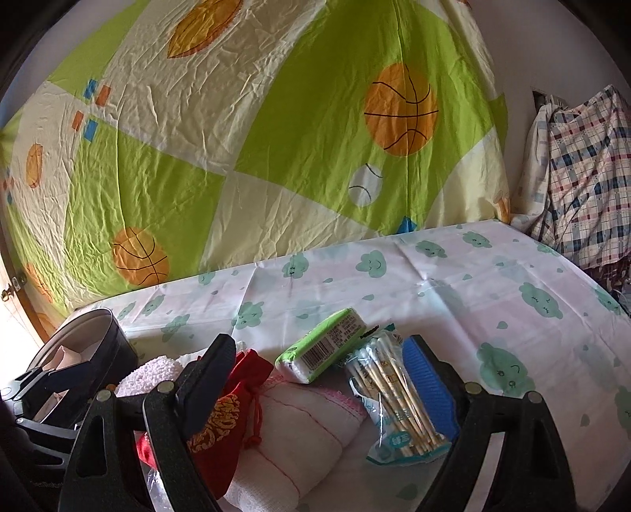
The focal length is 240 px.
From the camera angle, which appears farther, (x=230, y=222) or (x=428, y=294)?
(x=230, y=222)

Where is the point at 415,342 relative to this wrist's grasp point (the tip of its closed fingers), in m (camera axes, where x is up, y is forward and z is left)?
(0.004, -0.029, -0.043)

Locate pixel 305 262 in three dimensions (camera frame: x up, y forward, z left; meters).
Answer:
(0.014, 0.395, 0.022)

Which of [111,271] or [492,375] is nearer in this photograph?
[492,375]

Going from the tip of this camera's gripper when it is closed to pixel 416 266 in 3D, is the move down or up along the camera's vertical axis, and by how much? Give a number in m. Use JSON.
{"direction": "up", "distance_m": 0.042}

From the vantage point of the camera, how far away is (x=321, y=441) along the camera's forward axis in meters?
0.12

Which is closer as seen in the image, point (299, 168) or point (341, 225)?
point (299, 168)

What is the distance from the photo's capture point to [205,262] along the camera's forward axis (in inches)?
17.12

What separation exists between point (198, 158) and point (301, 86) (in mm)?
195

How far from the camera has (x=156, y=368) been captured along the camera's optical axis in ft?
0.47

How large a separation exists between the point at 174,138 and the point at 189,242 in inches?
7.59

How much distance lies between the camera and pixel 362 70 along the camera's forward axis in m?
0.28

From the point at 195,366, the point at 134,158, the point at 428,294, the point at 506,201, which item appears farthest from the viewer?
the point at 506,201

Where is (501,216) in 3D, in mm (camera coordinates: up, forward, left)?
(107, 364, -355)

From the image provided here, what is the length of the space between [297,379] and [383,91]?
1.327 feet

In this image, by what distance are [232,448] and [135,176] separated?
0.43 meters

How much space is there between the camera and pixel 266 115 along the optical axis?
11.93 inches

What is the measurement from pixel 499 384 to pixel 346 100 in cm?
41.0

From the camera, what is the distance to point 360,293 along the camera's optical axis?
288mm

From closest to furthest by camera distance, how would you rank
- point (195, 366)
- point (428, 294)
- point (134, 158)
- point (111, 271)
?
point (195, 366)
point (428, 294)
point (134, 158)
point (111, 271)

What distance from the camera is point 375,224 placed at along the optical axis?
41.1 centimetres

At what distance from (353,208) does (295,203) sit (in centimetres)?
9.8

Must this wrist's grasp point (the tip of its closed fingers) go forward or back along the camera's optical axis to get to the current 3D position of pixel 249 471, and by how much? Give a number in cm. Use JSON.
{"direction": "back", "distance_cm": 3.5}

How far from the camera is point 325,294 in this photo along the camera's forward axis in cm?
30.5

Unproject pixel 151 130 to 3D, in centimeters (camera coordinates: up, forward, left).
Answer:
(23.2, 27.7, 27.5)

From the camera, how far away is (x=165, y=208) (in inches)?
13.85

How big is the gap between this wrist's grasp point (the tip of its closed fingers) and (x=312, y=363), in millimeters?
43
